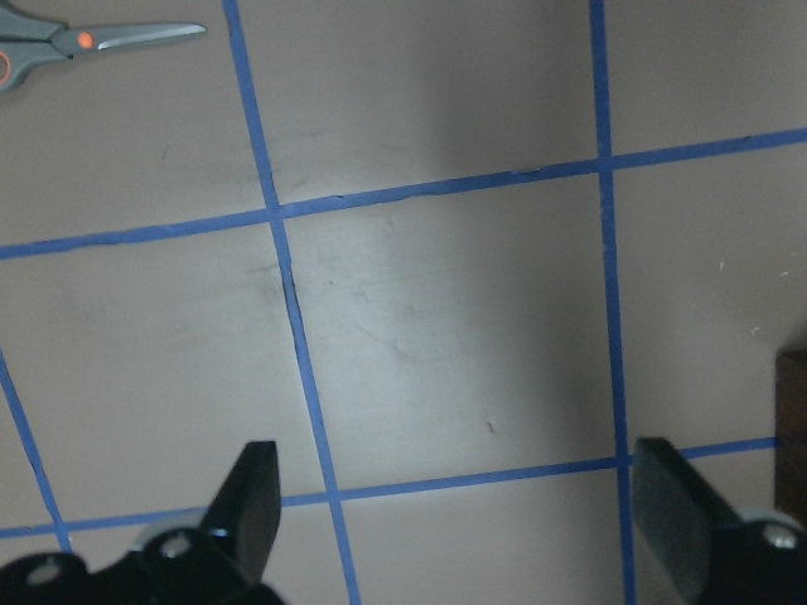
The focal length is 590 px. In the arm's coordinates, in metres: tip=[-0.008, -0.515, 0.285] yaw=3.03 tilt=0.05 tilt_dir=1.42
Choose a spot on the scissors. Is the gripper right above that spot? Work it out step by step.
Scissors: at (32, 43)
Going straight down, the gripper lands at: (438, 254)
Gap right in the picture: about -0.266 m
Gap up in the picture: about 0.148 m
Picture right, in the arm's axes = (cos(yaw), sin(yaw)) = (cos(3.03), sin(3.03)) = (-0.994, 0.111)
Picture up, in the arm's axes = (-sin(yaw), cos(yaw)) = (-0.111, -0.994)
Move = gap right * picture right + gap up * picture up = -0.266 * (-0.994, 0.111) + 0.148 * (-0.111, -0.994) = (0.248, -0.177) m
Target = tip + move = (-0.008, -0.515) + (0.248, -0.177) = (0.240, -0.692) m
Distance to move = sqrt(0.248^2 + (-0.177)^2) = 0.305 m
Lined up (within 0.02 m)? 0.305 >= 0.02, so no
